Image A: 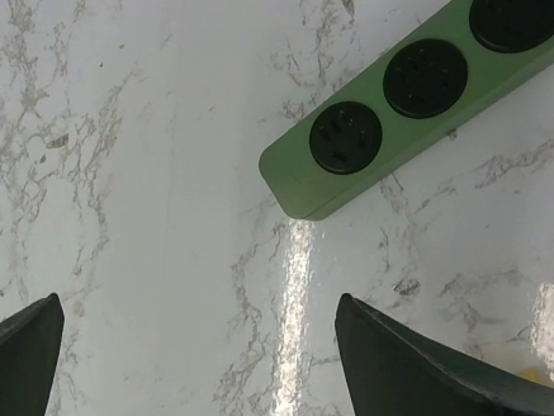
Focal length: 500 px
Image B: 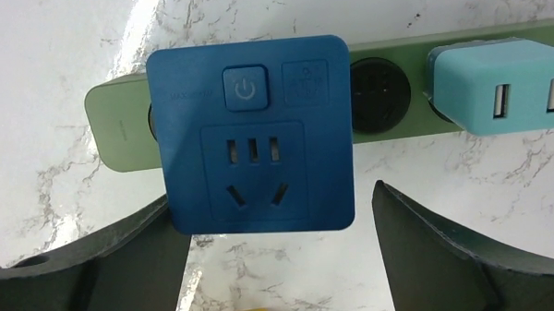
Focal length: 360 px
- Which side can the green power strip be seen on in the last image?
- left
